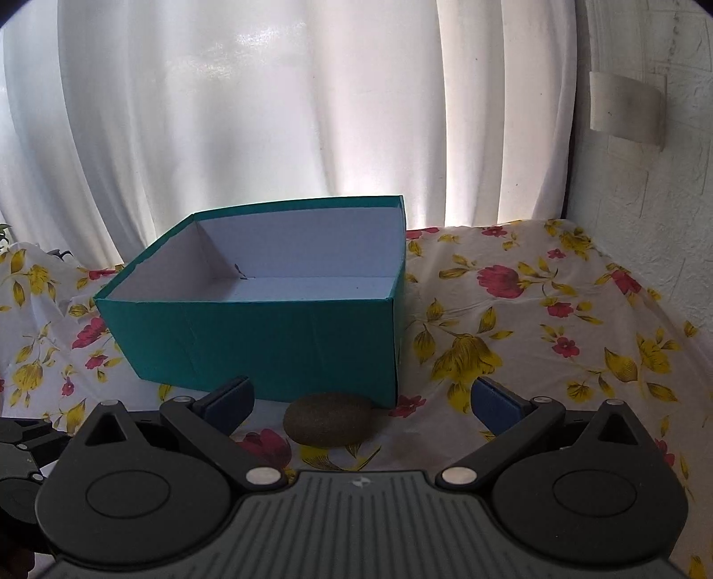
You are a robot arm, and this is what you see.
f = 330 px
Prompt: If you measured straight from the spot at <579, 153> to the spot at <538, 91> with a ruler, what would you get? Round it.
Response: 5 inches

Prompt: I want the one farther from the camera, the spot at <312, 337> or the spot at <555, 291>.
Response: the spot at <555, 291>

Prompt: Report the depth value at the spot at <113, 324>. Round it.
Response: 10 inches

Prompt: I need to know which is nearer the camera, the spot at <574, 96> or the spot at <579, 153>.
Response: the spot at <574, 96>

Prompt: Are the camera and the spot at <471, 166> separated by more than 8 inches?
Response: yes

